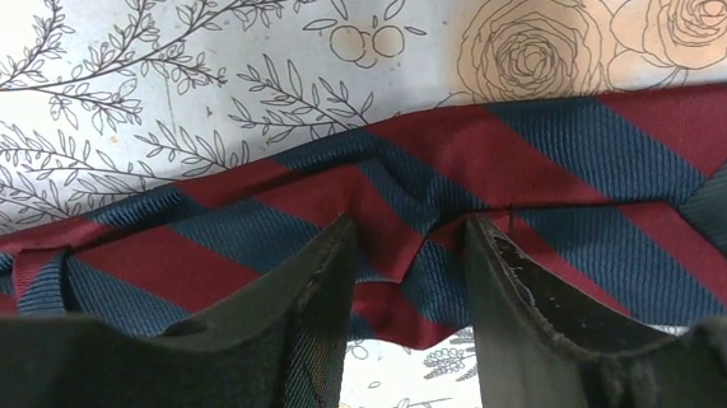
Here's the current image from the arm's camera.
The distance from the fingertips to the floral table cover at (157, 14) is 8.7 cm.
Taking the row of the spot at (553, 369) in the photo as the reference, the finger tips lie above it.
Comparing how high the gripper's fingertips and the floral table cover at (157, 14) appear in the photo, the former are lower.
